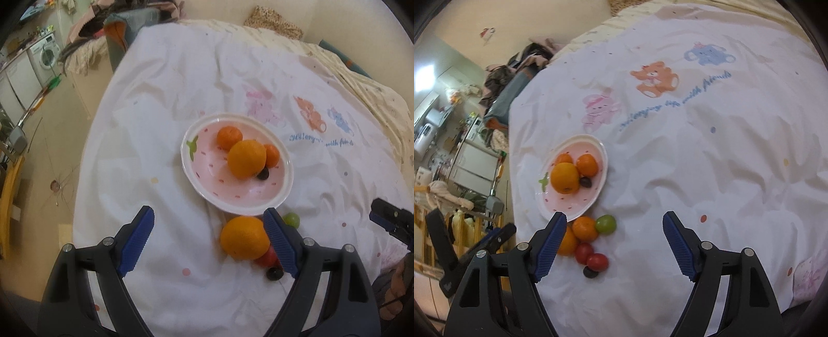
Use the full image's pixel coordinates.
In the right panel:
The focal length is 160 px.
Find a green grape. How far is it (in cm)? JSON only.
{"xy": [605, 224], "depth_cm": 23.6}
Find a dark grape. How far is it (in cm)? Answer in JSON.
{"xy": [590, 273], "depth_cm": 21.3}
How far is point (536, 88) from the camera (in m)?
0.581
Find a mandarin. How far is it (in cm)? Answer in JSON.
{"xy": [584, 231], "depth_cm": 23.8}
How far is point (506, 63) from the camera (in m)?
0.839
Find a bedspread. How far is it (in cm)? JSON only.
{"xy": [711, 168], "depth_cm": 19.6}
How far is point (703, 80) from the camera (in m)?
0.238
